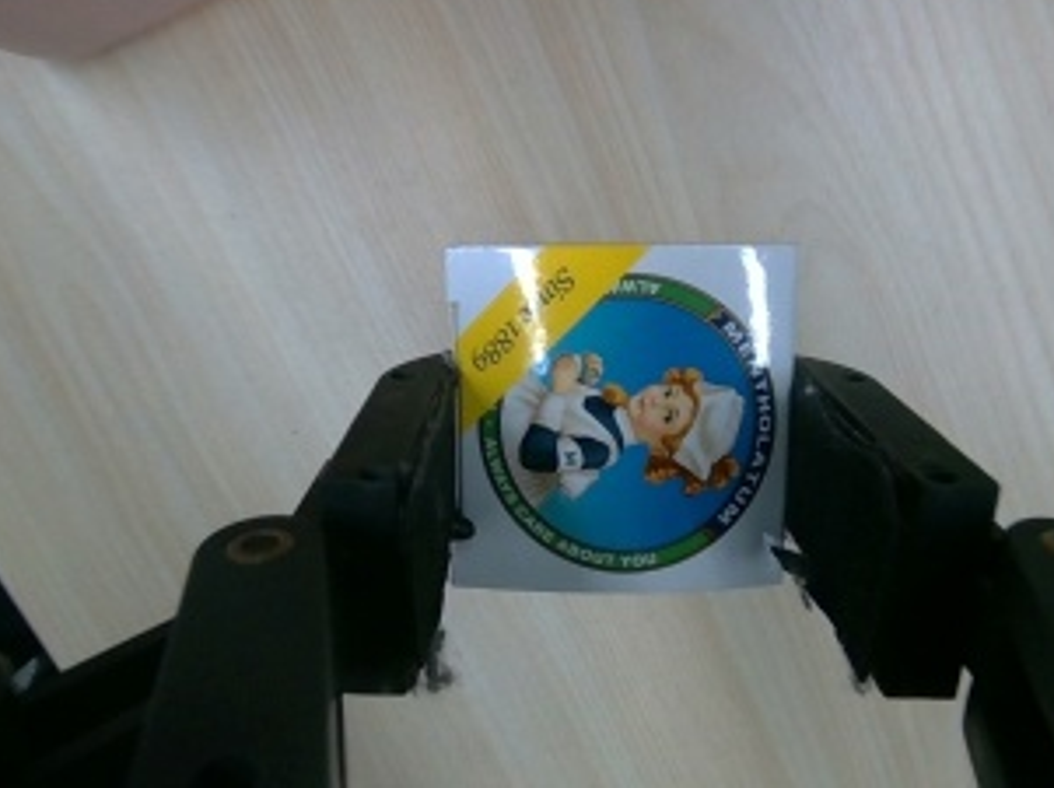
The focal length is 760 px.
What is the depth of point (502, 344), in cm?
10.0
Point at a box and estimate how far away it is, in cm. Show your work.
Pixel: (621, 341)
Edge pixels: (621, 246), (621, 590)
Size in pixels = 590 - 246 = 344 px
Physical size: about 4.5 cm
Distance = focal length * physical size / size in pixels = 760 * 4.5 / 344 = 9.9 cm
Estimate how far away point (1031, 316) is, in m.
0.22
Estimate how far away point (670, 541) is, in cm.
10.0
